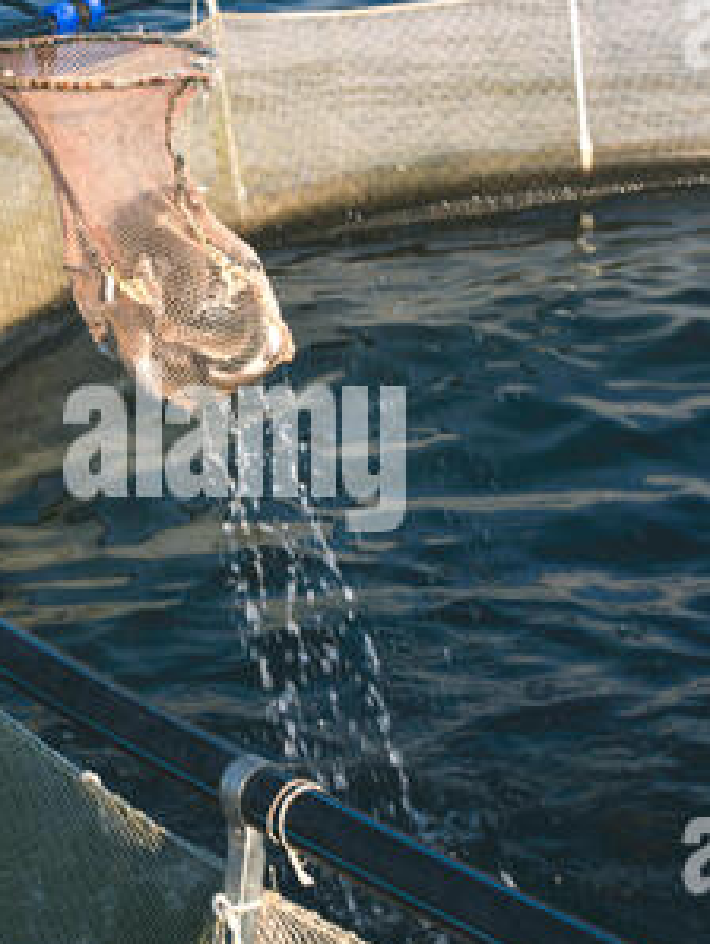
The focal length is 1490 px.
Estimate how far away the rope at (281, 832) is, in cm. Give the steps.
Edge pixels: (307, 778), (298, 884)
Physical size ≈ 16.4 cm
Apparent size = √((307 − 298)² + (884 − 778)²) = 106 px
Depth = focal length × physical size ÷ apparent size = 1490 × 16.4 ÷ 106 = 230.5 cm
